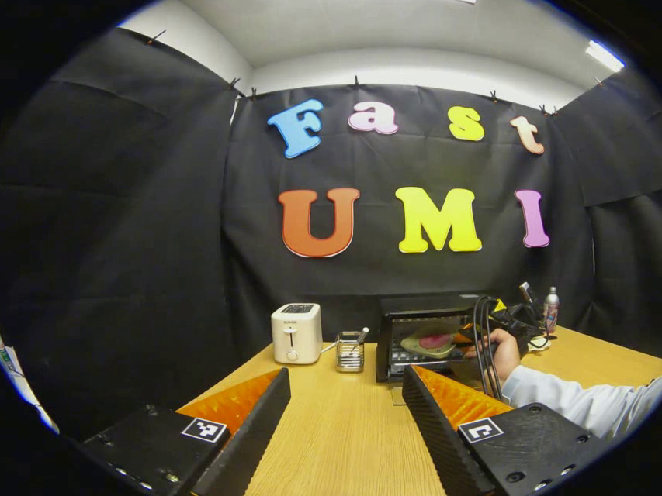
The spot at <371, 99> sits 38.1 in from the camera.
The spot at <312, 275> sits 34.6 in from the camera.
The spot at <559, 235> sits 29.4 in from the camera.
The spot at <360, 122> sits 37.8 in from the camera.
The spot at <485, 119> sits 34.7 in from the camera.
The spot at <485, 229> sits 32.5 in from the camera.
